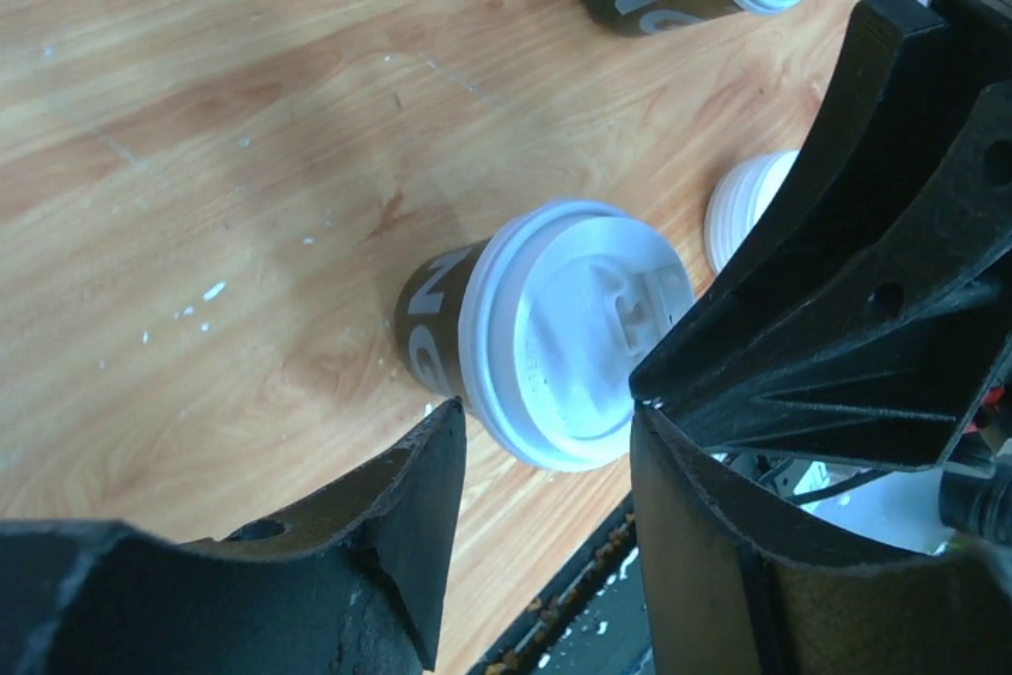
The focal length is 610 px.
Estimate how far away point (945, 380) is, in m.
0.15
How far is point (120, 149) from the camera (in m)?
0.19
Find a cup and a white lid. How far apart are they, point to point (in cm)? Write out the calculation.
Cup: at (532, 312), depth ≈ 17.7 cm
White lid: at (747, 189), depth ≈ 35.3 cm
Difference across the image ≈ 14.4 cm
Depth difference = 35.3 − 17.7 = 17.6 cm
Distance = √(difference across the image² + depth difference²) = √(14.4² + 17.6²) = 22.7 cm
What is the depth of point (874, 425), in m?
0.17
